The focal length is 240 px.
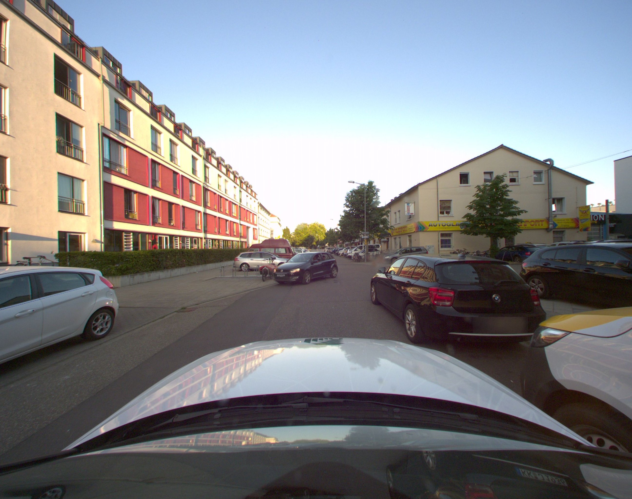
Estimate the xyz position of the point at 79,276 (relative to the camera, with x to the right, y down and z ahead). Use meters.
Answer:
(-4.56, 0.53, 4.46)

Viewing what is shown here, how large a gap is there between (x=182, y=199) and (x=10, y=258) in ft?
53.9

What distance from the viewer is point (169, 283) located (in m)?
11.6

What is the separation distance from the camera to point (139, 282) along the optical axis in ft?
37.9

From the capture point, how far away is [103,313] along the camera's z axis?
15.5 ft

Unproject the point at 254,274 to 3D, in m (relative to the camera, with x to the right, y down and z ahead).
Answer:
(-4.20, 1.67, 15.07)

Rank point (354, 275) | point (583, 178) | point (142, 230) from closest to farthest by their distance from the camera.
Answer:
point (354, 275)
point (142, 230)
point (583, 178)

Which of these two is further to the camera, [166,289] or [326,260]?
[326,260]

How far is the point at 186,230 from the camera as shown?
1104 inches

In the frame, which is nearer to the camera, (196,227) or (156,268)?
(156,268)

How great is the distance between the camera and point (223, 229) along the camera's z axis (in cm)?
3888

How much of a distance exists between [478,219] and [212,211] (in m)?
33.2

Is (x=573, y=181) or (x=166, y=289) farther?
(x=573, y=181)

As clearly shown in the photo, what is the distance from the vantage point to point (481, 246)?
25.0 m

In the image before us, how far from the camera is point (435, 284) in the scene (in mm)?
3471

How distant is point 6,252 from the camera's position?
12.0 m

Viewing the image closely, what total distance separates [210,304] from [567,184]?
3551 cm

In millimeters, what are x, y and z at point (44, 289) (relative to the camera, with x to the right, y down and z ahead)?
(-4475, 658, 3843)

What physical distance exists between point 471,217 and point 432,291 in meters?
22.4

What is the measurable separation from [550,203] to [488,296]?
31.1 meters

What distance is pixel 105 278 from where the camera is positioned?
4.96 metres

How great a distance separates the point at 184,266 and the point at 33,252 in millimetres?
7283

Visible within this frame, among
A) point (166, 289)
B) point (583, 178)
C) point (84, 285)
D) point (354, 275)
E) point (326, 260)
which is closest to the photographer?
point (84, 285)
